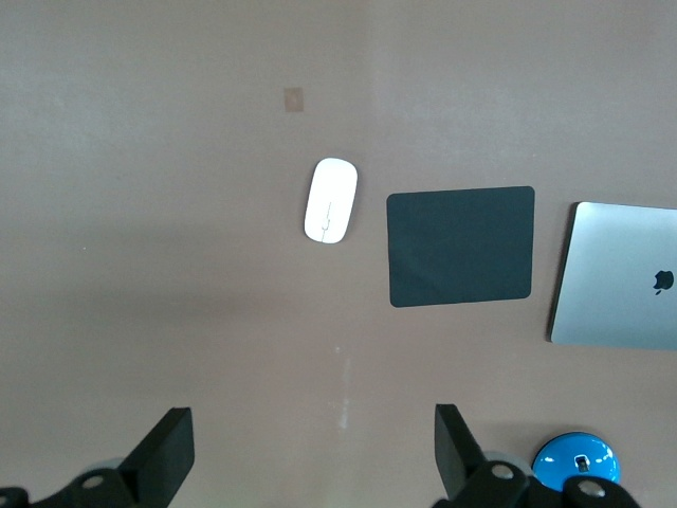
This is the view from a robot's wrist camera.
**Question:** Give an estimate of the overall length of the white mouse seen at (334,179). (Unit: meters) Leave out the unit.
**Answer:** 0.112

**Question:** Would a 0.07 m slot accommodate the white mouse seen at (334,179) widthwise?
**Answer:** Yes.

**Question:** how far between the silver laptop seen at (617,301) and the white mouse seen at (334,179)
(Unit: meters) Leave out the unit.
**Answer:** 0.457

